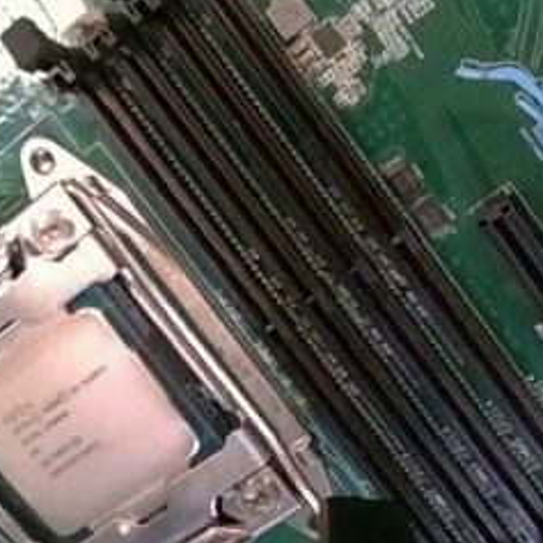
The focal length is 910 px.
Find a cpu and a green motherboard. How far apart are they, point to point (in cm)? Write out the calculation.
Cpu: pixel (72, 418), depth: about 19.0 cm
Green motherboard: pixel (321, 65), depth: about 17.0 cm
Gap in the image plane: about 8.7 cm
Depth gap = 19.0 - 17.0 = 2.0 cm
Total distance = sqrt(gap in the image plane^2 + depth gap^2) = sqrt(8.7^2 + 2.0^2) = 8.9 cm
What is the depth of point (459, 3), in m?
0.16
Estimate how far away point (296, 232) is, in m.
0.18
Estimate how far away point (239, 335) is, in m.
0.19
